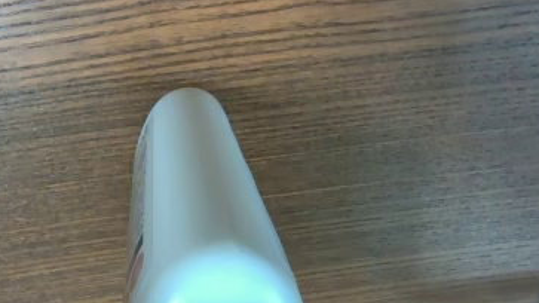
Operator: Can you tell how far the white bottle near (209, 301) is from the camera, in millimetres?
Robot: 65 mm
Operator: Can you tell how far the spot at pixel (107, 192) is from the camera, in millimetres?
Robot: 157 mm
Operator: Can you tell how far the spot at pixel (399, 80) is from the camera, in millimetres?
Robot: 161 mm
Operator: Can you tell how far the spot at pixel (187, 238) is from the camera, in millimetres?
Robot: 70 mm
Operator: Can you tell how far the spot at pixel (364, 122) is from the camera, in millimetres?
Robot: 164 mm
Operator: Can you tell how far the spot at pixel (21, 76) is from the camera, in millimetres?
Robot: 137 mm
